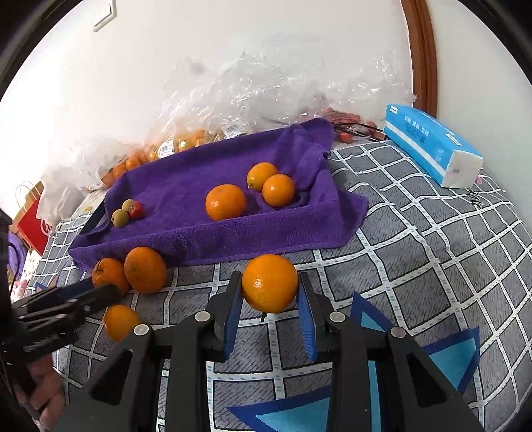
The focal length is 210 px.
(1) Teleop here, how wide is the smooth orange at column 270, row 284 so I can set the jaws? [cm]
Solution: About 3.0 centimeters.
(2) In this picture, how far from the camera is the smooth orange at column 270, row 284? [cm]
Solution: About 10.1 centimeters.
